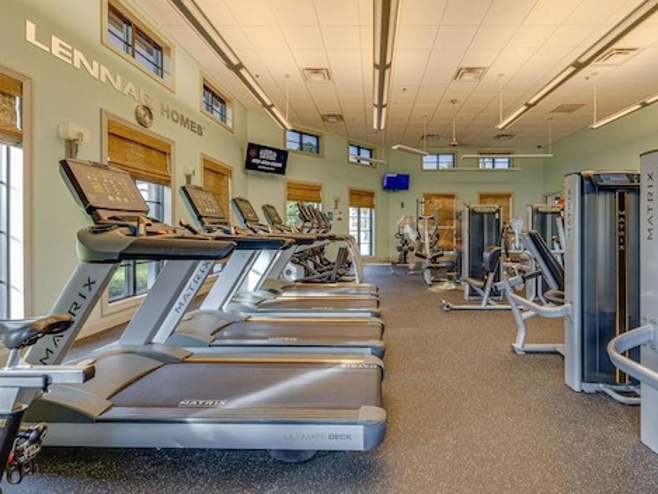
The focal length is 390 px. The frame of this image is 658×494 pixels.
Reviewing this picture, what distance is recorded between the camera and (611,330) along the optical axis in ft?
8.32

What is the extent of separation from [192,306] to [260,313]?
1.84m

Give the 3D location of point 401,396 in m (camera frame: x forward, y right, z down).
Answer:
(2.60, 0.49, 0.98)

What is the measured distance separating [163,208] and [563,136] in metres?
10.6

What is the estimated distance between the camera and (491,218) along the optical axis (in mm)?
6361

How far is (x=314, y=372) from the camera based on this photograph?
7.98 ft

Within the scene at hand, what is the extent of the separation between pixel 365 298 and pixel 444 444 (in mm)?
3028

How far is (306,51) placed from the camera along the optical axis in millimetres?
5693

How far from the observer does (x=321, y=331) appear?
11.4 ft

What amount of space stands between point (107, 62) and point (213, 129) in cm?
261

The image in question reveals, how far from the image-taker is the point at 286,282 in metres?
5.90

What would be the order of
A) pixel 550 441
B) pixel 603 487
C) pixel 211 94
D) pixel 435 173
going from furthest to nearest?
pixel 435 173 > pixel 211 94 > pixel 550 441 > pixel 603 487

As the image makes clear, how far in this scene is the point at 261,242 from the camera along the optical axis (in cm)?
289

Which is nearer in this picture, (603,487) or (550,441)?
(603,487)

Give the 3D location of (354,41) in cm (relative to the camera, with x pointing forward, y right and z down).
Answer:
(531, 37, -285)

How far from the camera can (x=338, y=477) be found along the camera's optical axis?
178cm

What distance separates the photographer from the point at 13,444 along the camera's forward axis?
1.25 meters

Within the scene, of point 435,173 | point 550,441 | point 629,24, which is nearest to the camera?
point 550,441

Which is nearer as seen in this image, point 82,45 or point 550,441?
point 550,441

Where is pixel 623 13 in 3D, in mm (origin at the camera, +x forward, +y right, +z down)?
(4284, 3551, -2814)

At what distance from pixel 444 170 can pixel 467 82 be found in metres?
5.69

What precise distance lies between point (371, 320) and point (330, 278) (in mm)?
3966

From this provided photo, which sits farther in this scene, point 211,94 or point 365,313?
point 211,94
